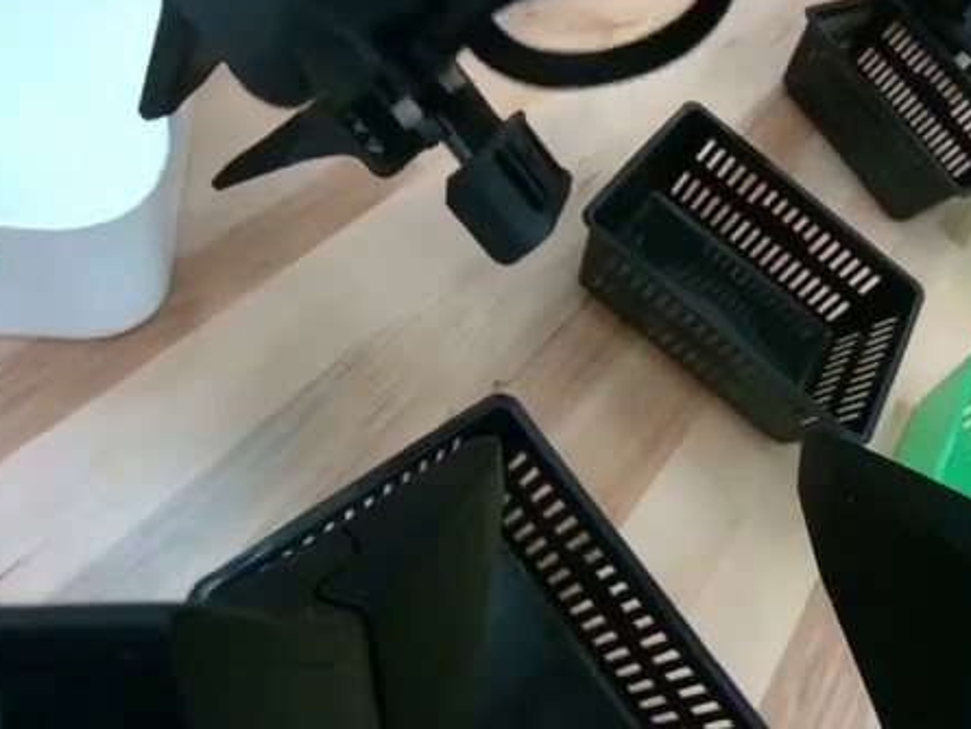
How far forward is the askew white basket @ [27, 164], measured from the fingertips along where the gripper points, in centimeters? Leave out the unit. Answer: 18
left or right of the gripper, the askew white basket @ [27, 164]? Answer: left
